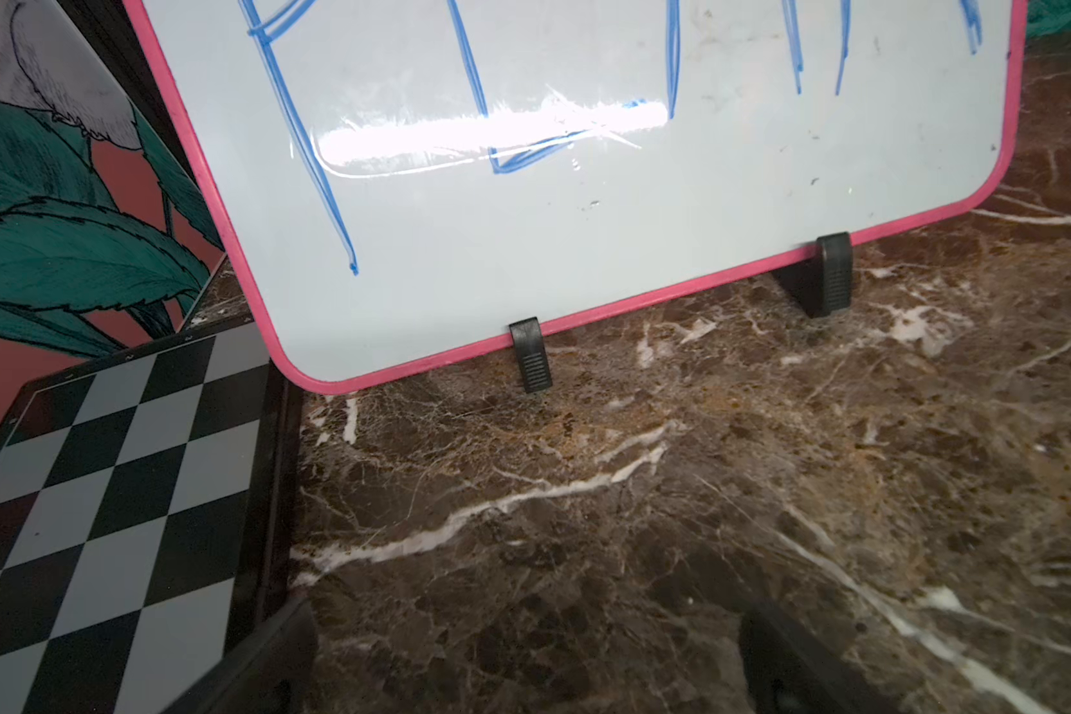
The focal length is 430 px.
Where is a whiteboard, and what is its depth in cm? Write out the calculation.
Position in the image: (461, 167)
Endpoints: (207, 196), (978, 196)
Apparent size = 978 - 207 = 771 px
Real size ≈ 34.0 cm
Distance = focal length · real size / apparent size = 430 · 34.0 / 771 = 19.0 cm
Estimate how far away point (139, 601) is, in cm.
14.6
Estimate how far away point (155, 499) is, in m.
0.17
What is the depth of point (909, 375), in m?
0.18
